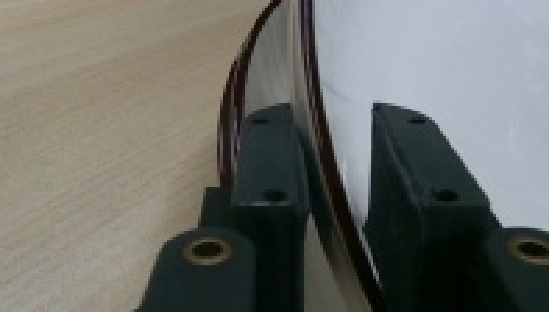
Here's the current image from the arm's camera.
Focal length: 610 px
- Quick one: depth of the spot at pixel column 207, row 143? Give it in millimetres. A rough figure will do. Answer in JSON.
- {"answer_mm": 174}
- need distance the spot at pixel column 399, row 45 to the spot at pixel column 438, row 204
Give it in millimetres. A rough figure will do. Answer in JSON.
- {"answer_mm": 104}
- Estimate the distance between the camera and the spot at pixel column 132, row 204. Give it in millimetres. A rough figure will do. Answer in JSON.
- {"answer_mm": 152}
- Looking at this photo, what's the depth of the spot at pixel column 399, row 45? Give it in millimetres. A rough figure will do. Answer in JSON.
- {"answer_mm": 167}
